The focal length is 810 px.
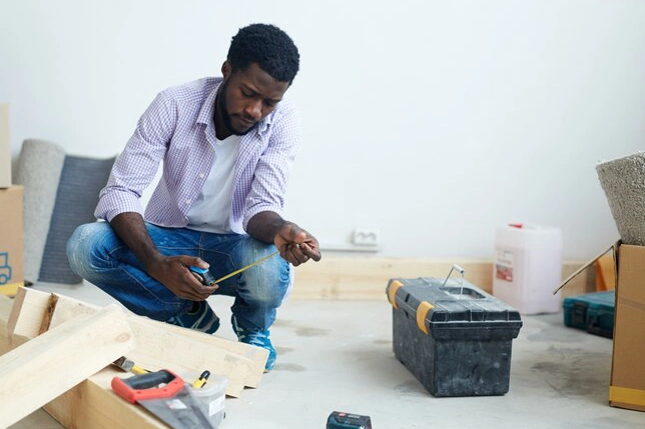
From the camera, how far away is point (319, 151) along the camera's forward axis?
3649mm

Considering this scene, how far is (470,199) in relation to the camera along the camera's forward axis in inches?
147

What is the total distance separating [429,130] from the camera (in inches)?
145

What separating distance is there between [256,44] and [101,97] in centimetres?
158

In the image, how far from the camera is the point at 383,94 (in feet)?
12.0

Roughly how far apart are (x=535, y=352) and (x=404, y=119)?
1.35 metres

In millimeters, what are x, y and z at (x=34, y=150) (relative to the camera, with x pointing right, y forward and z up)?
(-1243, 3504, 277)

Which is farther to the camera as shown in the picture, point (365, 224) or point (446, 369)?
point (365, 224)

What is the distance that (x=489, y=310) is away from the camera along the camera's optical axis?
2.20 metres

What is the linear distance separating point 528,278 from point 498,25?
1173mm

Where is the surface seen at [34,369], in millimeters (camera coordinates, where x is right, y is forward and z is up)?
(-579, 1639, -312)

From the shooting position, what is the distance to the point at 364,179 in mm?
3686

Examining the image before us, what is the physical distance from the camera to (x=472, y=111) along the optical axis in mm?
3701

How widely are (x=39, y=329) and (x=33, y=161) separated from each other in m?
1.67

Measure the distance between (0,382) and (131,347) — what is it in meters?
0.33

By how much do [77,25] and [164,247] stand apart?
1589 millimetres

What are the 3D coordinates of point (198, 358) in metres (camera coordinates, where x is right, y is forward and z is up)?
(-0.31, 2.01, -0.36)

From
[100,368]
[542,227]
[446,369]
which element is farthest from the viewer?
[542,227]

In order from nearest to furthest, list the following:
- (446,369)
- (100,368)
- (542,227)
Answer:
(100,368) < (446,369) < (542,227)

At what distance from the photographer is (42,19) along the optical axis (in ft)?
11.6

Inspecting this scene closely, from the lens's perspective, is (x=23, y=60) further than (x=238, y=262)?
Yes

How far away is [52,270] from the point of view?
11.4 ft

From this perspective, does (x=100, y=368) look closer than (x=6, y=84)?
Yes
